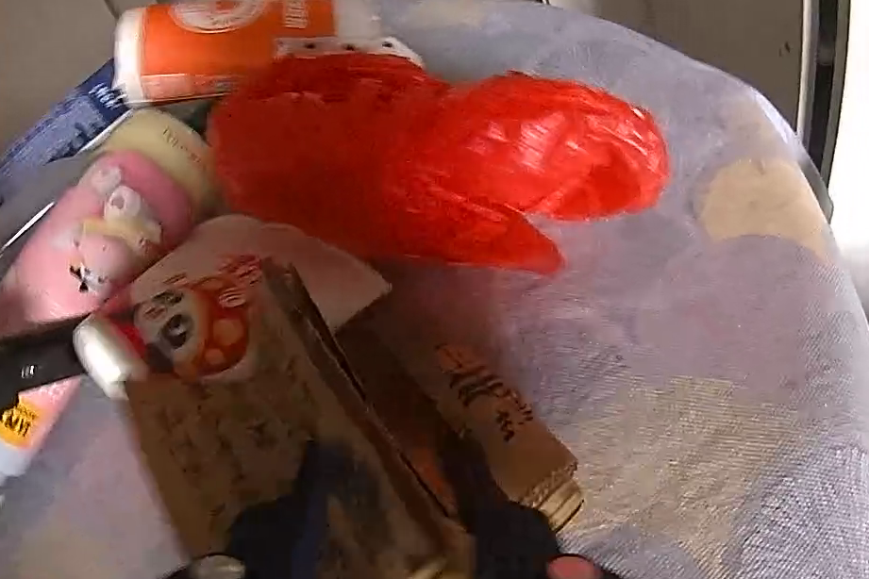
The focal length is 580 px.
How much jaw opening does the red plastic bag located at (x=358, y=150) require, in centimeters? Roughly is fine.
About 5 centimeters across.
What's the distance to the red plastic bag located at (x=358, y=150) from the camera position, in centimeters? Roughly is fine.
15 centimeters from the camera.
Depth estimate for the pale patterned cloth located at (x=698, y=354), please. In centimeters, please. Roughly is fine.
The pale patterned cloth located at (x=698, y=354) sits about 14 centimeters away.
